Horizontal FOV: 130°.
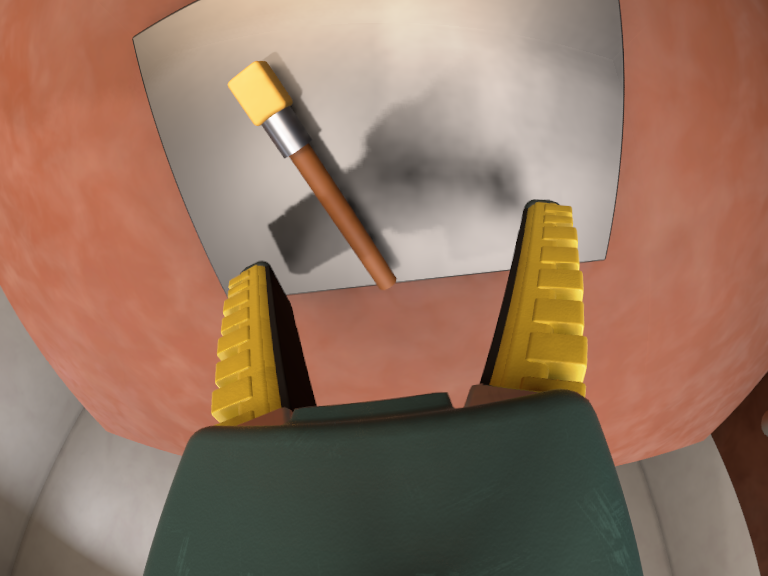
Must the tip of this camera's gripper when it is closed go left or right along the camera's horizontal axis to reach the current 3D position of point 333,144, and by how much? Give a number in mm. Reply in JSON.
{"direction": "left", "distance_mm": 27}

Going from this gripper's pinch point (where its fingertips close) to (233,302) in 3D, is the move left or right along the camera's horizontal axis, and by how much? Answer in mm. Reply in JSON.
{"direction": "left", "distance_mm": 61}

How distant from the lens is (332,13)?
99 mm

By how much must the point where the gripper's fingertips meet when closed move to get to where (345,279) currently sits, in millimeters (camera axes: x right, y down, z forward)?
(-25, 8, 34)

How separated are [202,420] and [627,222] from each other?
41.3 centimetres

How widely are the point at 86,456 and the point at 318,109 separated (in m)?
2.806

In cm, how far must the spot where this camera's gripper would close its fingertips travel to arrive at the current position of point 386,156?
4.4

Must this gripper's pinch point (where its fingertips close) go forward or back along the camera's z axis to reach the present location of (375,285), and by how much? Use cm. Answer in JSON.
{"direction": "forward", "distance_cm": 3.7}

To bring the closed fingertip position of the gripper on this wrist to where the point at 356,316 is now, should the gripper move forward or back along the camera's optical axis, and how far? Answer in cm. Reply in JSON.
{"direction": "forward", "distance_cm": 6.8}

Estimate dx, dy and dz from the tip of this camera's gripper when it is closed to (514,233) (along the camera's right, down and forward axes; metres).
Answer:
(0.058, -0.014, 0.014)

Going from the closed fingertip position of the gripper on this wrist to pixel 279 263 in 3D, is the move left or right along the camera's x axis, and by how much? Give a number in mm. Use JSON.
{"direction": "left", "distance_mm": 60}

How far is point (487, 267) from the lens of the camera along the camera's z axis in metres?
0.166

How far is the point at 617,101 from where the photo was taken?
0.109 meters

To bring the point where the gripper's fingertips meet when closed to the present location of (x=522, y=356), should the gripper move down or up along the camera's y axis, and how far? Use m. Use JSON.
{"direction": "down", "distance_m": 0.027}

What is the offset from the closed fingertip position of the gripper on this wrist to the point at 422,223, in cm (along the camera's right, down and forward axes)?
(1.2, -1.8, 1.4)

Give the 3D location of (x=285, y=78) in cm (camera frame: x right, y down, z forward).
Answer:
(-4.0, -8.5, 11.5)

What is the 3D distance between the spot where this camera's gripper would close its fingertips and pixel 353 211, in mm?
28

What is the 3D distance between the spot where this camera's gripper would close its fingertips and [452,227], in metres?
0.034

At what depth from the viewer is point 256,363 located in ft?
0.285

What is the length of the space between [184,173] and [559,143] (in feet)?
0.577
